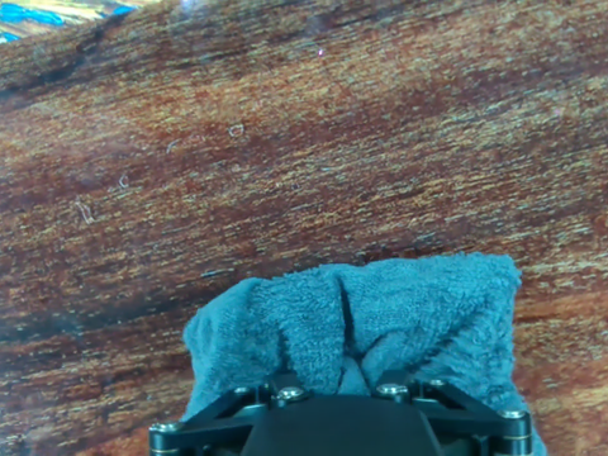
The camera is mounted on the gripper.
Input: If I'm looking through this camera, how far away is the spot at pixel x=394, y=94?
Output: I'd estimate 29.2 cm.
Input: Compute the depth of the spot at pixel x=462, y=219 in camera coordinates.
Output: 28.4 cm or so.
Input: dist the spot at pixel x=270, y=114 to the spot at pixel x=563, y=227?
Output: It comes to 15.9 cm.
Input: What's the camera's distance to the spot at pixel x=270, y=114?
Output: Roughly 29.8 cm from the viewpoint.
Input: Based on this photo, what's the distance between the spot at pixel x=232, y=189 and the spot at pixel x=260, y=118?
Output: They're about 3.9 cm apart.
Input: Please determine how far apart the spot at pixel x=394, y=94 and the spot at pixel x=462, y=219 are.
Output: Somewhere around 7.3 cm.
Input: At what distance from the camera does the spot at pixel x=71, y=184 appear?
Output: Roughly 30.9 cm from the viewpoint.
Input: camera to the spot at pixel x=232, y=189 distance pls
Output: Around 29.8 cm.
